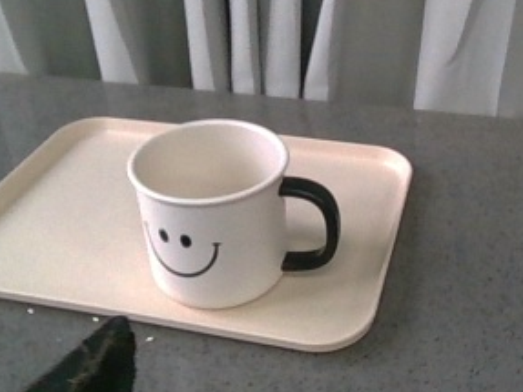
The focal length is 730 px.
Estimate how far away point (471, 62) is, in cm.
62.8
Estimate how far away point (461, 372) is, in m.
0.405
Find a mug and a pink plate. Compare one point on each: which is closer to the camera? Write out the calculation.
Mug: at (210, 214), depth ≈ 39.2 cm
Pink plate: at (33, 234), depth ≈ 51.3 cm
Depths: 39.2 < 51.3
Closer to the camera: mug
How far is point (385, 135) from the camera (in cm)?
63.6
